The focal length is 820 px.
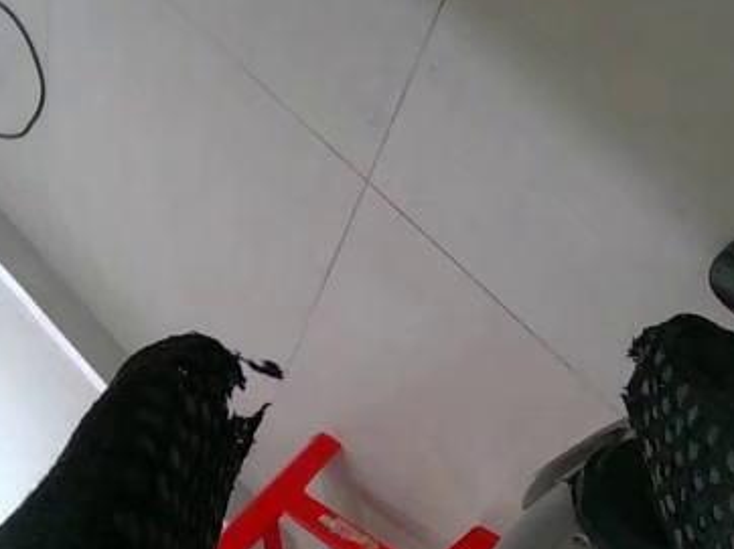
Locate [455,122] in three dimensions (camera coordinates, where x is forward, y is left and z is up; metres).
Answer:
(0.785, -0.084, 0.144)

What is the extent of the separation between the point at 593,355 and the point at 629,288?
8.9 centimetres

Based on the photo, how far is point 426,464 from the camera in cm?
103.0

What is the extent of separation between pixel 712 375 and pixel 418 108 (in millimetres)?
744

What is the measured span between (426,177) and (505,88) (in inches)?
5.40

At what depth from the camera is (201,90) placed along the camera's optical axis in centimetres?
101.6

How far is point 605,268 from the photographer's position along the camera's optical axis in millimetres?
737

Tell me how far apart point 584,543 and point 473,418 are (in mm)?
593

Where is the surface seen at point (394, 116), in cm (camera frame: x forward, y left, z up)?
(83.3, -2.8, 15.9)

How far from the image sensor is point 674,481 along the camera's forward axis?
85mm

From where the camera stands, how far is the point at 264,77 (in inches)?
36.63

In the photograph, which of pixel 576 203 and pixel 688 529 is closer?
pixel 688 529

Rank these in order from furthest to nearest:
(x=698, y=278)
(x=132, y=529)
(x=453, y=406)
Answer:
(x=453, y=406), (x=698, y=278), (x=132, y=529)

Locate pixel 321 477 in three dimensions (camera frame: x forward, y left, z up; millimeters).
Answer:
(1222, 69, -308)

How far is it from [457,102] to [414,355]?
31.6 centimetres

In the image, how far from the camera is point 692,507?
0.080m

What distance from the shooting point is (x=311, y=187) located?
37.60 inches

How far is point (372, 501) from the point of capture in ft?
3.793

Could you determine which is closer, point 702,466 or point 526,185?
point 702,466

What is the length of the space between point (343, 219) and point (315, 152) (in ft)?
0.267

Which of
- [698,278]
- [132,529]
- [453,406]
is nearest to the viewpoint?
[132,529]

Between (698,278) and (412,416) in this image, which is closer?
(698,278)

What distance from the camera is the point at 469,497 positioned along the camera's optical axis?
3.278ft
